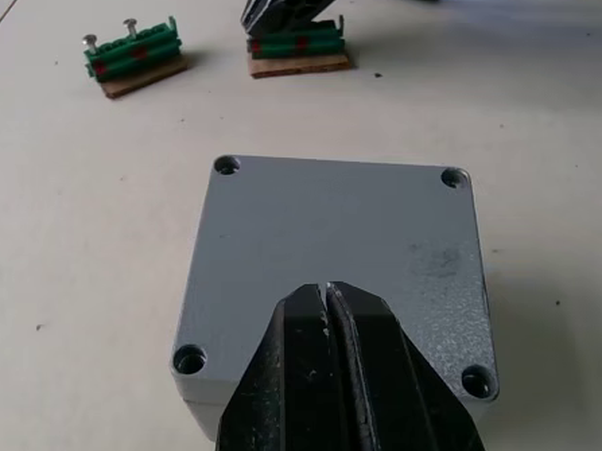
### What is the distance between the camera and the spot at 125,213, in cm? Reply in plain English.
The distance from the camera to the spot at 125,213 comes out to 21.7 cm.

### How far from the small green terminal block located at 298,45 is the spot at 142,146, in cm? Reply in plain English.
The segment joining the spot at 142,146 and the small green terminal block located at 298,45 has a length of 9.2 cm.

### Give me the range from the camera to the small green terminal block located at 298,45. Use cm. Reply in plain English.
By my estimate, the small green terminal block located at 298,45 is 26.8 cm from the camera.

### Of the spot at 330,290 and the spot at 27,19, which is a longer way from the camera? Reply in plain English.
Of the pair the spot at 330,290 and the spot at 27,19, the one farther out is the spot at 27,19.

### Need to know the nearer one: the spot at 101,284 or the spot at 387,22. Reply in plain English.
Of the spot at 101,284 and the spot at 387,22, nearest the camera position is the spot at 101,284.

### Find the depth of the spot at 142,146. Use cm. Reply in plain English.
The spot at 142,146 is at a depth of 24.1 cm.

